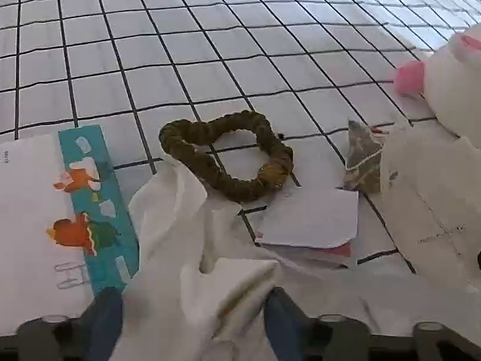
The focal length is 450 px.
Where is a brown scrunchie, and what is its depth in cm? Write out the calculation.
Pixel: (179, 138)
Edge pixels: (199, 121), (281, 186)
Span in the image = sqrt((281 - 199)^2 + (186 - 121)^2) = 105 px
True span: about 6.1 cm
Distance = focal length * true span / span in the image = 450 * 6.1 / 105 = 26.1 cm
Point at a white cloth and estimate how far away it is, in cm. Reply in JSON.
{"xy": [446, 203], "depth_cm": 22.6}
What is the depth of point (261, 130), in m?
0.26
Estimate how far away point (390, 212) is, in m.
0.24
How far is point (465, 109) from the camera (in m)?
0.26
